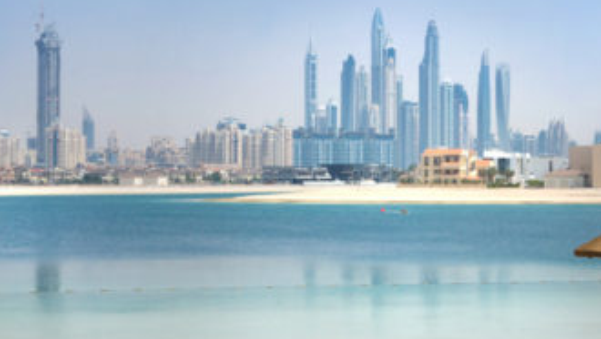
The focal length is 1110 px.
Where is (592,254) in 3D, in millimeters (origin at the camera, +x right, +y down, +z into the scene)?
(3811, 1109, 14260)

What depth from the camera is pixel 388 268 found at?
49.0 metres

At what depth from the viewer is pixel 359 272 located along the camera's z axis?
4627 centimetres

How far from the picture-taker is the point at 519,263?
173 feet

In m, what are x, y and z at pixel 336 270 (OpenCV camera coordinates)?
(1.53, 4.32, 47.50)

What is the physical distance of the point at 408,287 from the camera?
34.9 metres

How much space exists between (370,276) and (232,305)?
15.1 metres

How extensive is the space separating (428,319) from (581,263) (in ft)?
93.8

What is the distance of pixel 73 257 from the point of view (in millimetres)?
60093

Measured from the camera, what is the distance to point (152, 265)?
172 feet

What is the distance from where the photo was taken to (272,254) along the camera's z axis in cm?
6203

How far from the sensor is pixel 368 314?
27.2 meters

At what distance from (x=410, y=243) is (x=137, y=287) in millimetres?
38630

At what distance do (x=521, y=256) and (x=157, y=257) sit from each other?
1937 cm

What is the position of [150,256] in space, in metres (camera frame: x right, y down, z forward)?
(-8.06, 4.65, 60.65)

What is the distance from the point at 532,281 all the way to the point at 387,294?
7698mm

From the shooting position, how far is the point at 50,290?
37476 millimetres
